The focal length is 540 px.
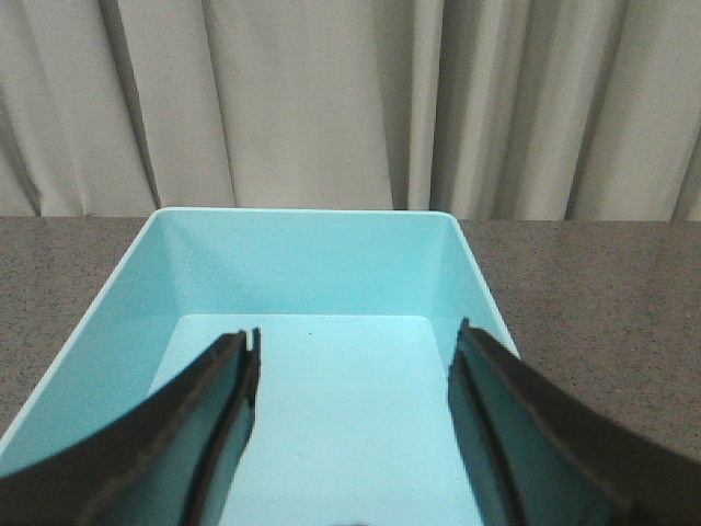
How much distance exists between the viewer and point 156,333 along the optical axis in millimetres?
408

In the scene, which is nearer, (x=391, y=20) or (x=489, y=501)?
(x=489, y=501)

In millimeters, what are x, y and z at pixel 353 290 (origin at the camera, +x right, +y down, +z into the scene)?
(1, 46, 467)

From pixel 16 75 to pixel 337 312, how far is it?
419 millimetres

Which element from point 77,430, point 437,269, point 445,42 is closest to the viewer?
point 77,430

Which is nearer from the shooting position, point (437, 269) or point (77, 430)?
point (77, 430)

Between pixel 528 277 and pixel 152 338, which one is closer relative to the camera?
pixel 152 338

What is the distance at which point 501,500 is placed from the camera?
89 millimetres

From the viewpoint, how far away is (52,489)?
0.063 meters

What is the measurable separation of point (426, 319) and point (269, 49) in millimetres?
325

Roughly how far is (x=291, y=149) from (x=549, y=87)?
0.300 metres

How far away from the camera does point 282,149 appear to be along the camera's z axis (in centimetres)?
62.3

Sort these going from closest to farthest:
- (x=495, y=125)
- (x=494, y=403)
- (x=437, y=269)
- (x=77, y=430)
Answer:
1. (x=494, y=403)
2. (x=77, y=430)
3. (x=437, y=269)
4. (x=495, y=125)

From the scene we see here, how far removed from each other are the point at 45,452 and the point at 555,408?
25.9 centimetres

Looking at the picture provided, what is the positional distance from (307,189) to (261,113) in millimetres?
102

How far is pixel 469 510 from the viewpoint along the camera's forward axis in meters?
0.319

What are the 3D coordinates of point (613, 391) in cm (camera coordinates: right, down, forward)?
(20.0, 11.7, 41.3)

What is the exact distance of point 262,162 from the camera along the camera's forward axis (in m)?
0.631

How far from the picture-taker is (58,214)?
2.100 ft

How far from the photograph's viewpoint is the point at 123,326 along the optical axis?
0.350 metres

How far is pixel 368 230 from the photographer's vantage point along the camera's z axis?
1.447ft

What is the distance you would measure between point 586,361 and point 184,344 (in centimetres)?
32.8

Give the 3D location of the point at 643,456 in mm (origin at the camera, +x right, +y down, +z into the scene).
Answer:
(37, 28, 69)
